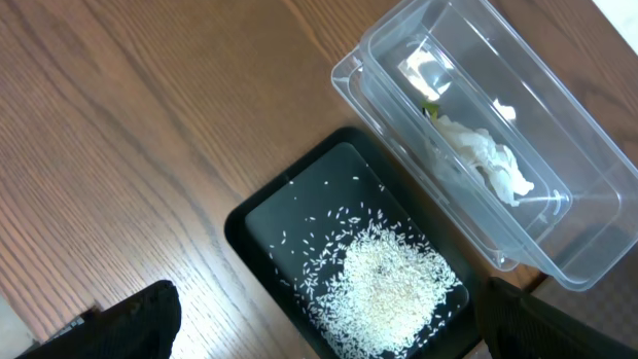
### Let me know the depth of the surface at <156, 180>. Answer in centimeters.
Close to 38.5 cm.

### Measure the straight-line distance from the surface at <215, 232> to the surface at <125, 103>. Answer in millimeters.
About 185 mm apart.

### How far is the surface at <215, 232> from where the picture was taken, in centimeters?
It's roughly 38.4 cm from the lens.

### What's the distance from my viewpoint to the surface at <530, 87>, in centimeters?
The depth is 35.2 cm.

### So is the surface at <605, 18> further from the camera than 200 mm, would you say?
yes

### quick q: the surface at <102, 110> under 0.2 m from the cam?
no

